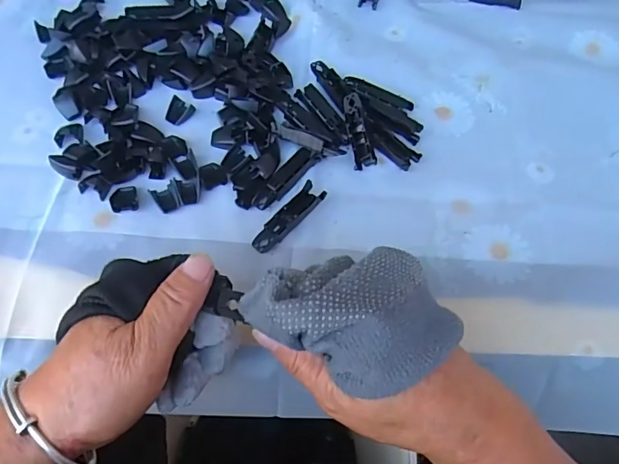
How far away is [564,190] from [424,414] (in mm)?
241

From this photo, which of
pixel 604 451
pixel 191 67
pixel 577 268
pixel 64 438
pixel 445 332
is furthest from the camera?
pixel 604 451

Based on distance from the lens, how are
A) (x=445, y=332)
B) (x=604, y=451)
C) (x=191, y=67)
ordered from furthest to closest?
(x=604, y=451)
(x=191, y=67)
(x=445, y=332)

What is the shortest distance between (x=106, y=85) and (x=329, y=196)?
0.700 ft

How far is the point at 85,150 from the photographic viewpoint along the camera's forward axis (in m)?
0.374

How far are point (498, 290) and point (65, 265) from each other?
30.0 cm

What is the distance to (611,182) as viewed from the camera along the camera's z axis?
39.1 cm

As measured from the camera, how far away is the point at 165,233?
1.160 feet

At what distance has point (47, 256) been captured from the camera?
33.7 cm

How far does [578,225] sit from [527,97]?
131 mm

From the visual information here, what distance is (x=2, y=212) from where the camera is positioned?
1.181 feet

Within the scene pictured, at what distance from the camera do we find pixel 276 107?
0.408 metres

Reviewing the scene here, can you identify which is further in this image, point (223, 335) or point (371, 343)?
point (223, 335)

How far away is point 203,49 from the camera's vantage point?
0.422m

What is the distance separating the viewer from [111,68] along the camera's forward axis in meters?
0.420

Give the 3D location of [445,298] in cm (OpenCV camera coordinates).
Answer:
(9.5, 4.6, 34.2)

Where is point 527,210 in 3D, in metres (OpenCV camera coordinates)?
(0.166, -0.016, 0.373)

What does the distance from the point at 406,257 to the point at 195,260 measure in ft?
0.378

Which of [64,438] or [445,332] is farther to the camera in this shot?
[445,332]

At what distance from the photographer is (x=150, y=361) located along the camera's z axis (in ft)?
0.729

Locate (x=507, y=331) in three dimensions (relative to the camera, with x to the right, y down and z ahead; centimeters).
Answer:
(13.6, 6.8, 33.5)

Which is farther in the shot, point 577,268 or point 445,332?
point 577,268

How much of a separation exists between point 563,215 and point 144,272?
303 mm
